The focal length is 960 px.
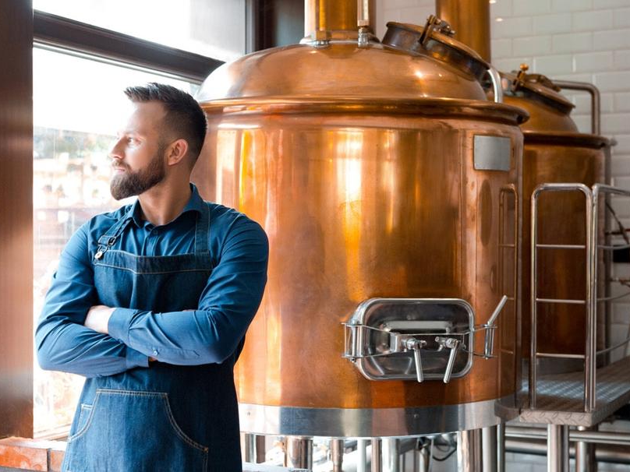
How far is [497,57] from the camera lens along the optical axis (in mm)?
5228

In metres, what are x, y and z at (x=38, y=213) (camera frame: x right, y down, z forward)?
(-0.97, -0.08, 3.35)

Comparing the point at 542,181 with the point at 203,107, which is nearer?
the point at 203,107

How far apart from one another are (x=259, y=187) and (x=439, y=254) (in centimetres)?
59

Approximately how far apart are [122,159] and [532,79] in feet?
9.78

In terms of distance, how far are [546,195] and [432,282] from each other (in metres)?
1.38

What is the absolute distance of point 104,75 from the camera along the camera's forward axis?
12.5 ft

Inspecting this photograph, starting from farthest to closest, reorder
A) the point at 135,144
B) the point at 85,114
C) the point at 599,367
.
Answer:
the point at 599,367 > the point at 85,114 > the point at 135,144

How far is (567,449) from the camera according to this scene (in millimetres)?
3464

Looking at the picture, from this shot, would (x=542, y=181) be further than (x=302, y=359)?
Yes

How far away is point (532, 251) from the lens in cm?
334

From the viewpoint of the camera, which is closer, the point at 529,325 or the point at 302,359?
the point at 302,359

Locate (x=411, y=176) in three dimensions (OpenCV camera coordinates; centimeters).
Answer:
(29, -18, 290)

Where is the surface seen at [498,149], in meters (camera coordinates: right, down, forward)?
(0.59, -0.28, 3.08)

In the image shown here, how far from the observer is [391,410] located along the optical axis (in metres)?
2.90

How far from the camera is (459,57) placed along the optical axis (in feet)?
11.6

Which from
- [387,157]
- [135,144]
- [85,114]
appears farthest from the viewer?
[85,114]

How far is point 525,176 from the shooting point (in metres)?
4.11

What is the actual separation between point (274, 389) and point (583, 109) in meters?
2.78

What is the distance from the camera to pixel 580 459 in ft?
13.9

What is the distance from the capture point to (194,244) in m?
1.88

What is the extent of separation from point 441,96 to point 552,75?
2281mm

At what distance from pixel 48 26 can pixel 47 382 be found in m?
1.26
